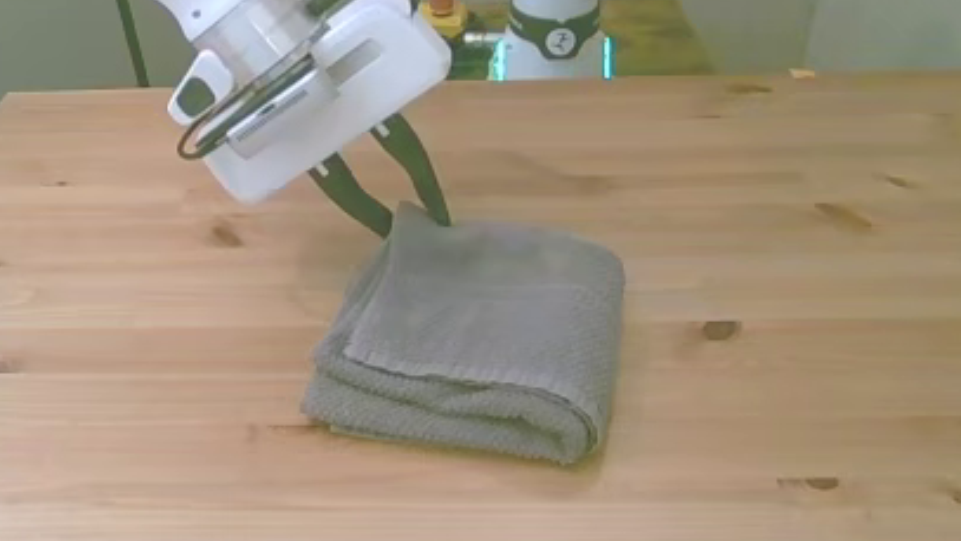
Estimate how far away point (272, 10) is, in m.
0.621
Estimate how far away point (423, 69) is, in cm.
63.7
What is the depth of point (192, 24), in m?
0.625
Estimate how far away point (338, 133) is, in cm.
66.9
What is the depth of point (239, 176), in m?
0.697
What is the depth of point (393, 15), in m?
0.624
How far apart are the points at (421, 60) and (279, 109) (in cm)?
11.3
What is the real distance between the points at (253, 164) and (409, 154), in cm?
11.7
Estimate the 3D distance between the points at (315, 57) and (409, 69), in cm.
6.7
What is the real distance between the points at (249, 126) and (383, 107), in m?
0.103
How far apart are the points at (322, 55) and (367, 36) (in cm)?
3.5
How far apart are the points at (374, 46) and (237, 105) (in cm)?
10.8
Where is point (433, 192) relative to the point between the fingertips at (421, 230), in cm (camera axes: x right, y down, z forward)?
0.9, -3.0, -2.7
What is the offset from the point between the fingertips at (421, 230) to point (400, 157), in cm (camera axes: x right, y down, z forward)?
-1.6, -5.7, -3.8
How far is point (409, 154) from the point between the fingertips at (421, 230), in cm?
7.1
